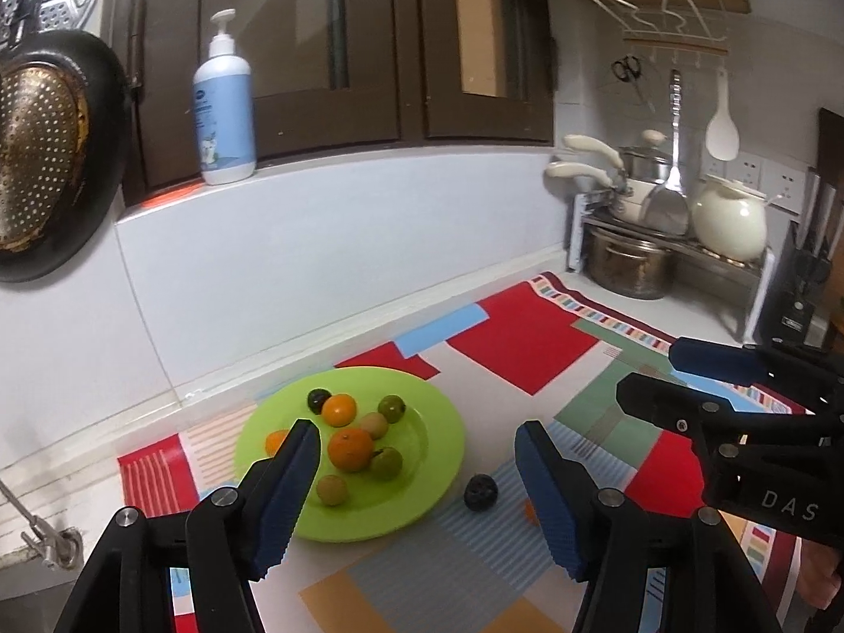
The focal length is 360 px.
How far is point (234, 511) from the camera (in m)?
0.069
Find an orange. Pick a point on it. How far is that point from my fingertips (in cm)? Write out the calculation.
Where the fingertips would meet: pixel (416, 427), depth: about 13.1 cm
Orange: pixel (351, 444), depth: about 29.7 cm
Ahead = object depth - fingertip depth = 29.7 - 13.1 = 16.6 cm
Right of the fingertips: about -5.7 cm
Down from the fingertips: about 6.1 cm
Total distance = sqrt(ahead^2 + right^2 + down^2) = sqrt(16.6^2 + (-5.7)^2 + 6.1^2) = 18.6 cm
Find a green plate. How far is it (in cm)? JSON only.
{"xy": [429, 434], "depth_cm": 33.6}
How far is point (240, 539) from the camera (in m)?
0.064
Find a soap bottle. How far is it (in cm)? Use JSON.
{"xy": [222, 80], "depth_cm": 23.9}
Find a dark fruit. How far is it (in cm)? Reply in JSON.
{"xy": [482, 488], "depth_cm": 26.4}
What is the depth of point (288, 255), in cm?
36.0
